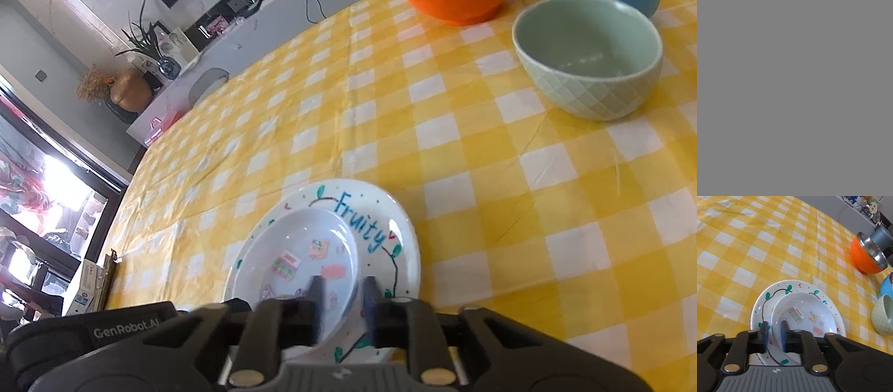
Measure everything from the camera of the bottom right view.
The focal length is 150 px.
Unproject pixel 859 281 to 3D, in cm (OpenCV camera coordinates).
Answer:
(16.6, -3.0, 35.5)

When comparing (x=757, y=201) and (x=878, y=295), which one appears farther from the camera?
(x=878, y=295)

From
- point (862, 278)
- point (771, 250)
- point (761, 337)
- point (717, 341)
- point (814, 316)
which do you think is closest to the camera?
point (717, 341)

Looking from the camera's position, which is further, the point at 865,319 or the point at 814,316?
the point at 865,319

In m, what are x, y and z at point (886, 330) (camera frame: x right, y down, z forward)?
(0.186, 0.072, 0.253)

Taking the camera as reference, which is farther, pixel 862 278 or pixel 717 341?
pixel 862 278

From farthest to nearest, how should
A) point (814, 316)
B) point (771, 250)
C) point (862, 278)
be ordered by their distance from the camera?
point (862, 278), point (771, 250), point (814, 316)

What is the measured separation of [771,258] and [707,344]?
0.615ft

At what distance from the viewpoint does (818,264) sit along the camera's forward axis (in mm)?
297

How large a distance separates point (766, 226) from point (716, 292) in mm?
182

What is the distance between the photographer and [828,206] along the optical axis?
54.73 inches

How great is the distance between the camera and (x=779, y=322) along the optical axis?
0.170 meters

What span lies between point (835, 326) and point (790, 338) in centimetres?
11.8

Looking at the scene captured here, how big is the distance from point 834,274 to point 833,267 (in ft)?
0.074

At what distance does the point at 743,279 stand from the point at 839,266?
0.227 metres

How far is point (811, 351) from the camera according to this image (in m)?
0.077

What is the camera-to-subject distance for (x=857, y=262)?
356 mm

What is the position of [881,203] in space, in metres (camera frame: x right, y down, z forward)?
(1.129, -1.103, 1.386)

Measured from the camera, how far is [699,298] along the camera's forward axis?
0.498ft

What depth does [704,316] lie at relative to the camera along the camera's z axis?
0.146m

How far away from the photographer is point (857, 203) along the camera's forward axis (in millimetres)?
1396

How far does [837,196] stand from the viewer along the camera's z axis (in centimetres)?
129.9

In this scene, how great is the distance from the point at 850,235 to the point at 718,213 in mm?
446
